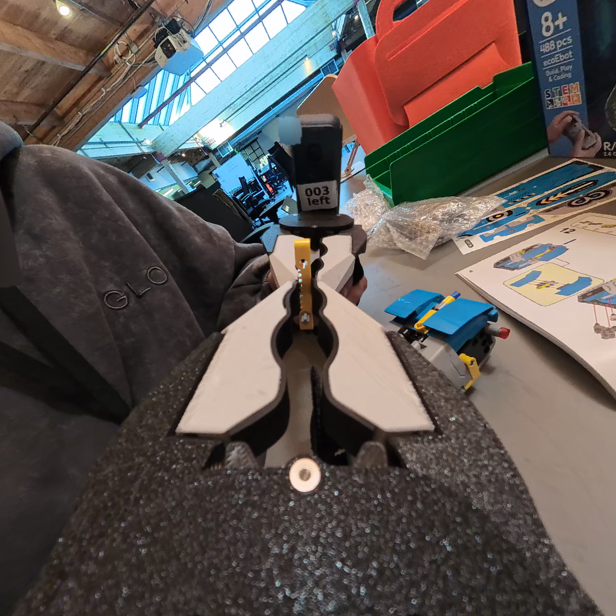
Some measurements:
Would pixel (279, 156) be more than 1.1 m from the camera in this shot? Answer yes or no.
yes
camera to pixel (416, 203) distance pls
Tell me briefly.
Around 0.386 m.
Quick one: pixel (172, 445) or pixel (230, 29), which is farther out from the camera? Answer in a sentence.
Pixel (230, 29) sits farther back.
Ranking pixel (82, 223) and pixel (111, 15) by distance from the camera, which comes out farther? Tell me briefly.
Farther: pixel (111, 15)
